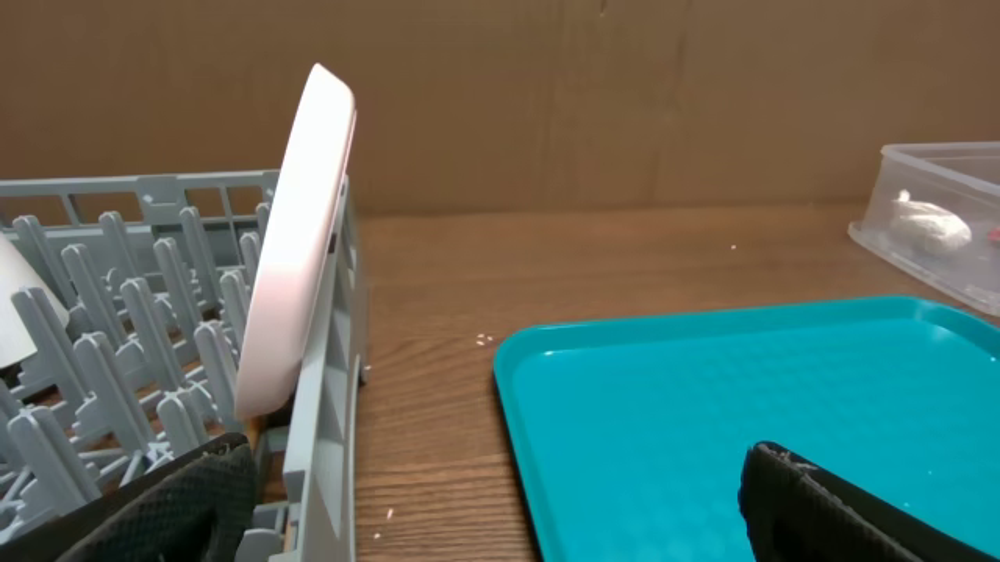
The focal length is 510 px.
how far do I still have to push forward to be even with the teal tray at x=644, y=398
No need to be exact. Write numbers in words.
eight inches

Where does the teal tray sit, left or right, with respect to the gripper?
right

